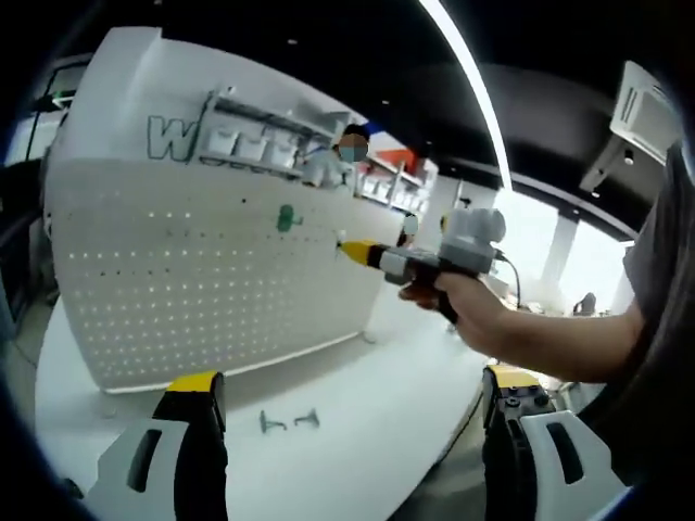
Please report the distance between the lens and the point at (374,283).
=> Depth: 62 cm.
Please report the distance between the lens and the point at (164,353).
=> Depth: 26 cm.
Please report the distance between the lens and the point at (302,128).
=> Depth: 237 cm.
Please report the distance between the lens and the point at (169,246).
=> Depth: 23 cm.
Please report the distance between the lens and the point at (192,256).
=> Depth: 26 cm.
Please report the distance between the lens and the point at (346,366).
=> Depth: 52 cm.
